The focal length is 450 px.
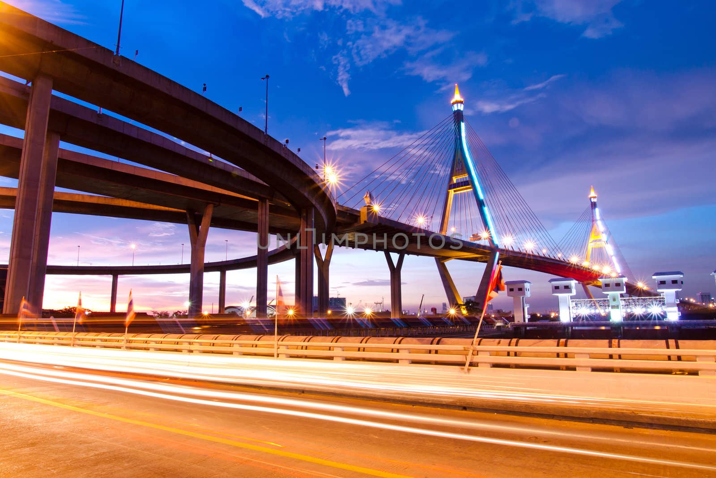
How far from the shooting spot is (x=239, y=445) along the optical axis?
20.6ft

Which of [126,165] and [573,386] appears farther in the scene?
[126,165]

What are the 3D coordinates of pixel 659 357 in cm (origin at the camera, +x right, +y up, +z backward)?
(611, -240, -920)

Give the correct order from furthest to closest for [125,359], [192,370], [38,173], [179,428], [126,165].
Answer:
[126,165]
[38,173]
[125,359]
[192,370]
[179,428]

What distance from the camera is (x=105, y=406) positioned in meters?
9.25

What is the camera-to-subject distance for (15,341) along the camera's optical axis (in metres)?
24.6

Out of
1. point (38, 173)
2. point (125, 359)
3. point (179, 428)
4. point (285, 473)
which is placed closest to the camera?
point (285, 473)

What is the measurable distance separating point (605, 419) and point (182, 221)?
219 feet

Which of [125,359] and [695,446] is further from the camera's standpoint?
[125,359]

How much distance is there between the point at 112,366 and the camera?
16594mm

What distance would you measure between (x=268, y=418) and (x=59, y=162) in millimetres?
45114

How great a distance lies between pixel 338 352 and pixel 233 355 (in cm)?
502

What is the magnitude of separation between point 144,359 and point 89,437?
35.7 feet

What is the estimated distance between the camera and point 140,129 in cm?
3916

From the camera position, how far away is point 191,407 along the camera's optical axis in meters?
9.05

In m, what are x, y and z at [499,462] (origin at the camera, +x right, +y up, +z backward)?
(1.68, -2.66, -5.40)

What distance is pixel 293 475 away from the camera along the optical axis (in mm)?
5055

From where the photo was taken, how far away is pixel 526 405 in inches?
316

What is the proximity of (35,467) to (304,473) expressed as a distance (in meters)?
3.26

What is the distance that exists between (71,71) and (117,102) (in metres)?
3.02

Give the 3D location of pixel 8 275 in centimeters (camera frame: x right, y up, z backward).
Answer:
(-2192, -230, -2845)

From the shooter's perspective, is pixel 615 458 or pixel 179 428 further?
pixel 179 428

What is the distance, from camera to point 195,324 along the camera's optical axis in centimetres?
3700
